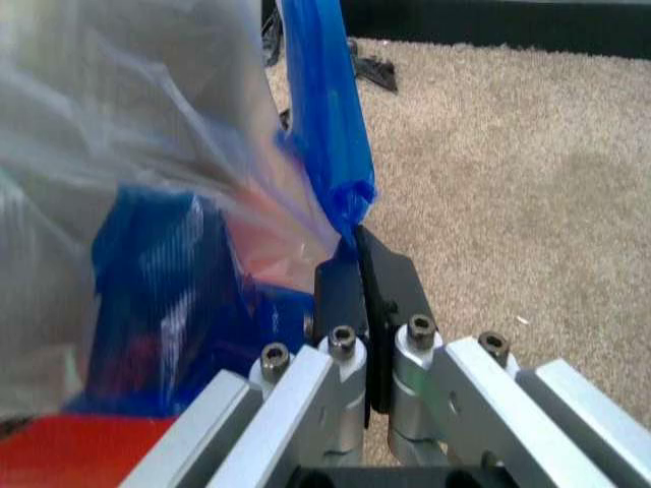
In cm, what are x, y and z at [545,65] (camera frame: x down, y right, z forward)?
(-16.8, 27.6, 40.3)

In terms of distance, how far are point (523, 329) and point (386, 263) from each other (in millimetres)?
208

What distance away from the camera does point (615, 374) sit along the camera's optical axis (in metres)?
0.24

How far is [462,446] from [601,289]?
28.3 centimetres

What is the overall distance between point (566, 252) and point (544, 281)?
3.4 centimetres

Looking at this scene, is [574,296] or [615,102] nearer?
[574,296]

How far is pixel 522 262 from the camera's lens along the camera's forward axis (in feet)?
0.96

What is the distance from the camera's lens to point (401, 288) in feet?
0.34

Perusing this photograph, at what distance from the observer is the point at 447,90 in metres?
0.40

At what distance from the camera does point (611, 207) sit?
0.31 meters

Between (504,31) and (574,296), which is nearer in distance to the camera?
(574,296)

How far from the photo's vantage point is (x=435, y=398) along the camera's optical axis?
0.08 m

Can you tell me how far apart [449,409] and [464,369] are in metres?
0.01

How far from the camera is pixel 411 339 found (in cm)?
8.7

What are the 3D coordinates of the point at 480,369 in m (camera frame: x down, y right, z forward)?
(0.020, 0.034, 0.071)

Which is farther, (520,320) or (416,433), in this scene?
(520,320)

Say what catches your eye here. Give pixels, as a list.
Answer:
- bag (319, 113)

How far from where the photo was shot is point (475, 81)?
405 millimetres
